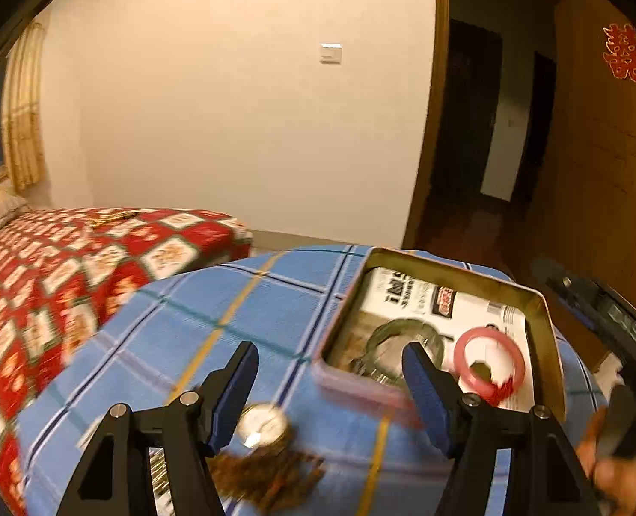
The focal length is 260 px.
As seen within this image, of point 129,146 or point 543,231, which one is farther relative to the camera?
point 129,146

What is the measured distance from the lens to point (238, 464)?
11.3cm

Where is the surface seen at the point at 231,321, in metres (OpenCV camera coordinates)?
(-0.079, 0.057, 0.227)

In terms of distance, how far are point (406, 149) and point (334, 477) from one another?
1.200 metres

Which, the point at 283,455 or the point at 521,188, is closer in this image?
the point at 283,455

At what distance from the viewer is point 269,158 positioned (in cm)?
121.4

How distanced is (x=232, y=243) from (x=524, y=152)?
3.150 meters

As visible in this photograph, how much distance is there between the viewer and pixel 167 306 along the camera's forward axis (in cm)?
23.0

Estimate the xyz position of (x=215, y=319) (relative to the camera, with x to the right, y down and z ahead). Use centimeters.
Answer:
(-9.6, 5.6, 22.6)

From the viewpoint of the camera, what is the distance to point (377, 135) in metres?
1.063

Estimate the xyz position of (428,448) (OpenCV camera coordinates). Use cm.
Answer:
(7.8, 13.3, 13.8)

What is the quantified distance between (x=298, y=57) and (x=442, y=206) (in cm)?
195.1

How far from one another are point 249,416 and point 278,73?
126.8cm

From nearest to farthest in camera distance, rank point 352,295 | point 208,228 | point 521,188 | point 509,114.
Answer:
point 352,295 < point 208,228 < point 509,114 < point 521,188

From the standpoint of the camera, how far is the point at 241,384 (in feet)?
0.281

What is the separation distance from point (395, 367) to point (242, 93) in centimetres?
130.0

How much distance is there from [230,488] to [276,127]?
127.5cm

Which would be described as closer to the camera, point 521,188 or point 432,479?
point 432,479

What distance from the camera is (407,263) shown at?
0.258 metres

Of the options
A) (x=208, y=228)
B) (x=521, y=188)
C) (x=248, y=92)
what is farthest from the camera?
(x=521, y=188)

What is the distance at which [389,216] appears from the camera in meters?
1.263

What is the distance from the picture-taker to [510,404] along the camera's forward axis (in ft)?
0.499

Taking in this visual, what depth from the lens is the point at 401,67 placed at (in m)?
0.866
